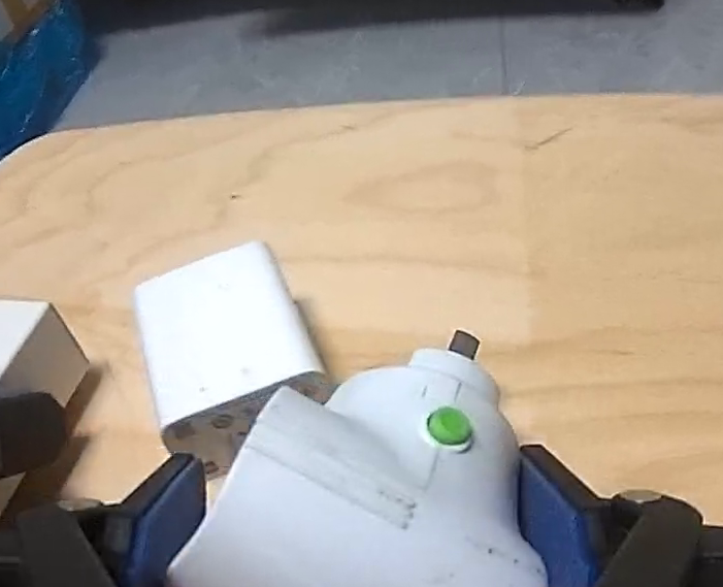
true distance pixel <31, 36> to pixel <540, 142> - 100.3 centimetres.
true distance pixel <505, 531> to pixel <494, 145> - 16.5 centimetres.
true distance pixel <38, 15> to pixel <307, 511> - 116.1 centimetres.
